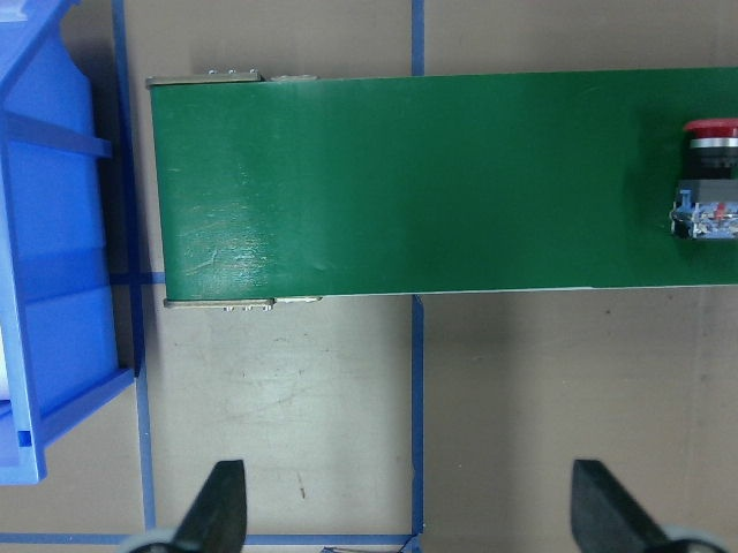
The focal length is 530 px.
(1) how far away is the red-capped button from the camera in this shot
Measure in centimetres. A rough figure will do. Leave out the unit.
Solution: 36
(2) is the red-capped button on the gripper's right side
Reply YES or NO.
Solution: YES
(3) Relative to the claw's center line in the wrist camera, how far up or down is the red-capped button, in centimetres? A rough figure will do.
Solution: up: 14
